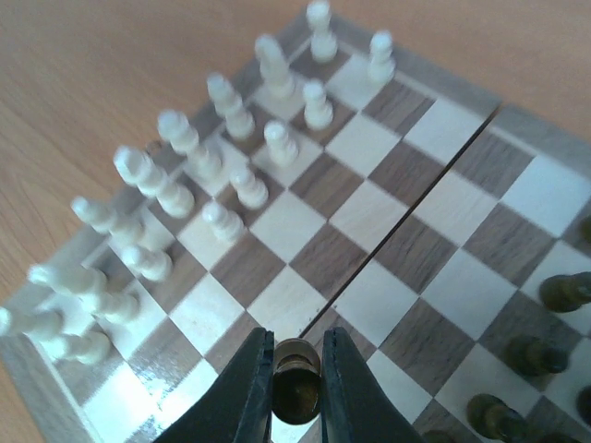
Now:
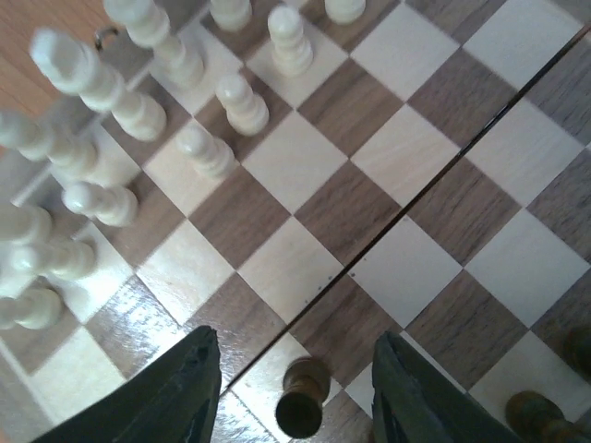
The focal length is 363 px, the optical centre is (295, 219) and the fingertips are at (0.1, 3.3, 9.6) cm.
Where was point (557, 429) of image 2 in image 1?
[493, 410]
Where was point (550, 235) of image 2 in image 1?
[483, 267]
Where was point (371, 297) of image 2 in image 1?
[350, 324]
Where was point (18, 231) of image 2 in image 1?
[84, 286]
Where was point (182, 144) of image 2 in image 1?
[206, 214]
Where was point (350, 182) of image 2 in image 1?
[329, 237]
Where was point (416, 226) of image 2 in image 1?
[381, 266]
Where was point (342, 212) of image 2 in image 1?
[324, 260]
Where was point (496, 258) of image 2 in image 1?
[444, 287]
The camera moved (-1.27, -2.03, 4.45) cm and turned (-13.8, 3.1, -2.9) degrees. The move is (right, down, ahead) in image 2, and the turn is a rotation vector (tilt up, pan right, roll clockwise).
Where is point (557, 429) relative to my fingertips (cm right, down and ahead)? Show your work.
Match in image 1: (493, 410)
Lens distortion: small
Without the rotation = (493, 410) rotated by (13.8, -3.1, 2.9) degrees = (445, 314)
Disparity in y = 314 - 429 = -115 px
Pixels from centre = 314 - 219 = 95 px
Depth = (focal length * move down - pixels from centre * move ahead) / disparity = (363 * (-2.03) - 95 * 4.45) / (-115) = (-736.89 - 422.75) / (-115) = -1159.64 / (-115) = 10.1 cm
Right of the camera = (x - centre x) * depth / focal length = (557 - 295) * 10.1 / 363 = 7.3 cm
Down from the camera = (y - centre y) * depth / focal length = (429 - 219) * 10.1 / 363 = 5.8 cm
From the fingertips = (right, down, depth) - fingertips = (7.3, 5.8, 10.1) - (0.1, 3.3, 9.6) = (7.2, 2.5, 0.5) cm
Is that point where the fingertips would close? no
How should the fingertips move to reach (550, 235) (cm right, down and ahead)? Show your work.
Match in image 1: (483, 267)
Lens distortion: small
Without the rotation = (483, 267) rotated by (13.8, -3.1, 2.9) degrees = (457, 188)
Disparity in x = 457 - 550 = -93 px
Pixels from centre = 457 - 295 = 162 px
Depth = (focal length * move right - pixels from centre * move ahead) / disparity = (363 * (-1.27) - 162 * 4.45) / (-93) = (-461.01 - 720.9) / (-93) = -1181.91 / (-93) = 12.7 cm
Right of the camera ~ 9.1 cm
Down from the camera ~ 0.6 cm
From the fingertips = (right, down, depth) - fingertips = (9.1, 0.6, 12.7) - (0.1, 3.3, 9.6) = (9.0, -2.7, 3.1) cm
Is that point where the fingertips would close? no
